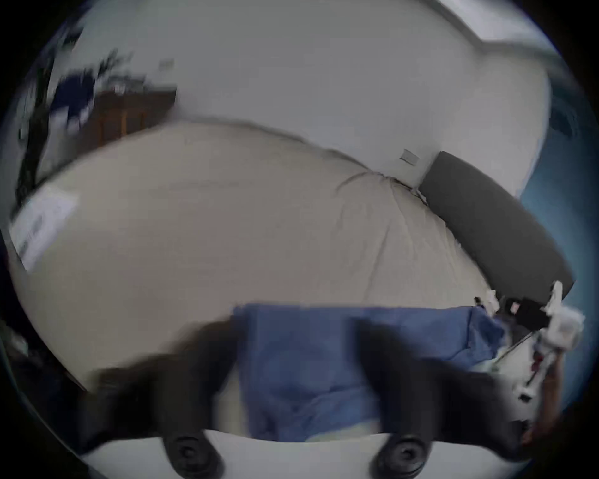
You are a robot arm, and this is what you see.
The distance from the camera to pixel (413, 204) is 96.4 centimeters.
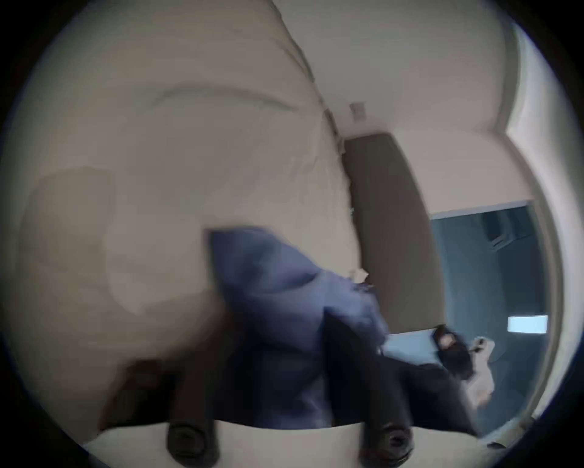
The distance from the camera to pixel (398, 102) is 92.0 centimeters.
